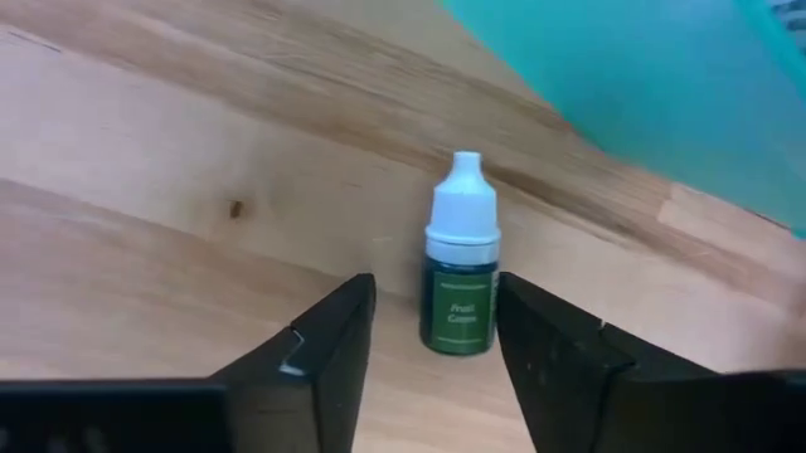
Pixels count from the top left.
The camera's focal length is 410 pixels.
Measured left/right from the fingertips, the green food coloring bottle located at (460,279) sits 0.003 metres right.
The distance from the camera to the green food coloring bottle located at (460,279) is 0.092 metres.
